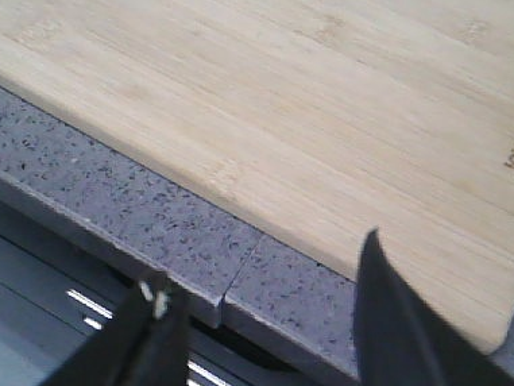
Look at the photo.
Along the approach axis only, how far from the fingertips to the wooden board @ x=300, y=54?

26.0 cm more.

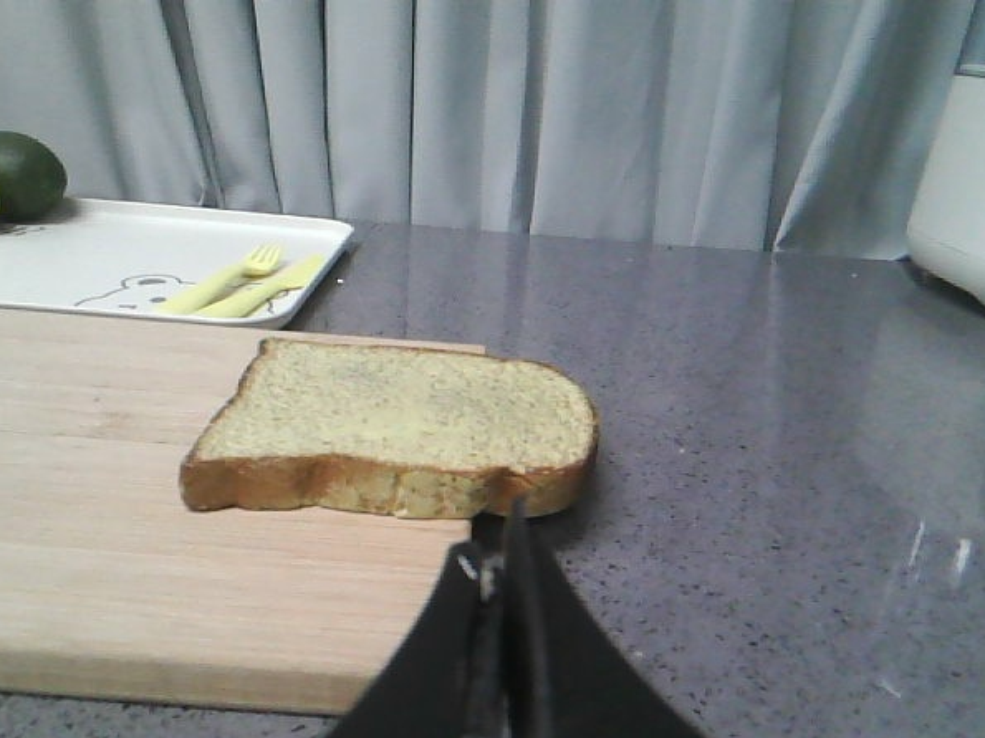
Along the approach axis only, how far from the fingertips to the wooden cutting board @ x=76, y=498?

14.1 cm more.

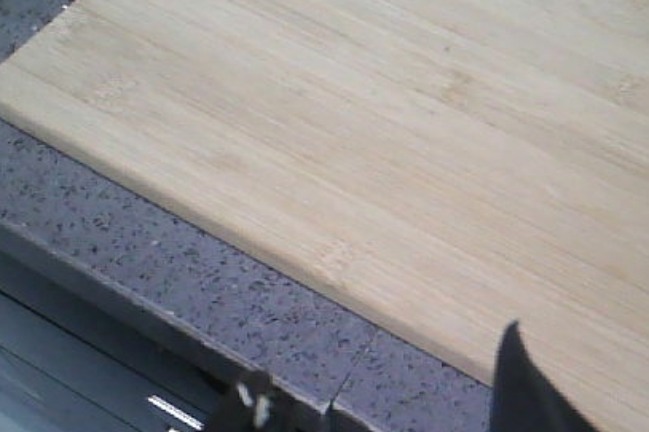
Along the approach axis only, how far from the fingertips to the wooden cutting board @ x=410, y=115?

26.1 cm more.

